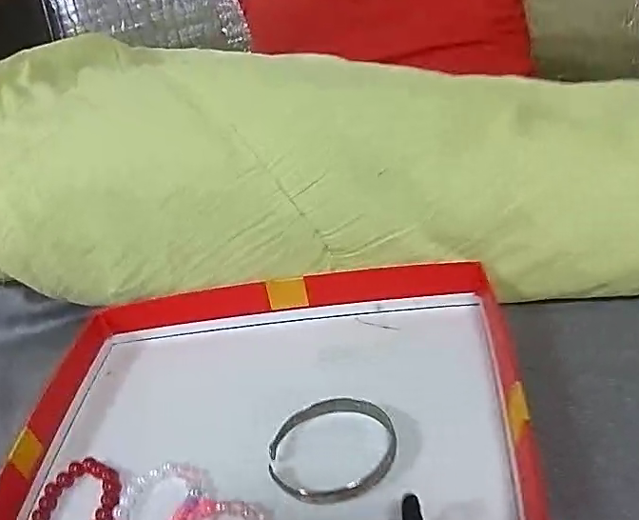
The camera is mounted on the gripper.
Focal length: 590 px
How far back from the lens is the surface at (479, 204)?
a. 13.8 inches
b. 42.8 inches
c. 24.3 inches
a
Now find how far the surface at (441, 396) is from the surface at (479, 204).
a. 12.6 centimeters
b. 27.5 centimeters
a
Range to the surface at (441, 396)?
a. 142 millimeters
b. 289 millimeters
b
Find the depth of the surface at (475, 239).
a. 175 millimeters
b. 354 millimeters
b
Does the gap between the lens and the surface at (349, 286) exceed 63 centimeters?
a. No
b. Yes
a
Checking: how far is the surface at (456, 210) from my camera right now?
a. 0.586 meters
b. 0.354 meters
b
